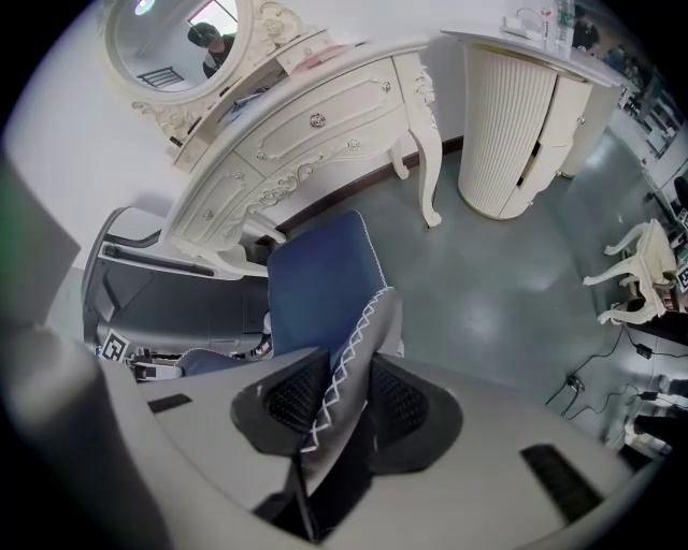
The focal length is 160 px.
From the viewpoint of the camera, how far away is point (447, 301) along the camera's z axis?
685mm

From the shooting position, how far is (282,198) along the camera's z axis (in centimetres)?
45.3

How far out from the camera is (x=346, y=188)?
0.987 metres

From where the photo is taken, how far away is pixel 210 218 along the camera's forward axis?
0.408 m

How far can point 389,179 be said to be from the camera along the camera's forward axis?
37.81 inches

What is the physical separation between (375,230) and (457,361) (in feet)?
2.604

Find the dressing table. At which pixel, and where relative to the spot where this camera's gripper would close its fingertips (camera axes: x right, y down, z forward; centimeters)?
(312, 140), offset (-7.9, -36.6, 21.1)

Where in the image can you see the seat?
[317,286]

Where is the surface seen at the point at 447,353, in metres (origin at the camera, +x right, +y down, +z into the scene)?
(0.449, 0.371, 0.628)

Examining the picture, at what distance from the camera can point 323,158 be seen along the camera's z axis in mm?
369

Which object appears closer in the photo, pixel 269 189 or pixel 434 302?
pixel 269 189

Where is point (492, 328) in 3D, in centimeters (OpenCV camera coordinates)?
(64.9, 25.2, 57.1)

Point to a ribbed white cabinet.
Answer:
[527,118]

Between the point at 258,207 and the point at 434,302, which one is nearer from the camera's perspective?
the point at 258,207

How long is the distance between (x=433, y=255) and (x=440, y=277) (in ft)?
0.389

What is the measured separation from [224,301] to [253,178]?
66.5 cm

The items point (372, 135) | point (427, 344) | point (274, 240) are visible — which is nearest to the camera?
point (372, 135)

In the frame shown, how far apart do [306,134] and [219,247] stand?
1.678ft

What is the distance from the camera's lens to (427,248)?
779mm

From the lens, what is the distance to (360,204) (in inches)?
39.45

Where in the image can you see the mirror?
(172, 38)
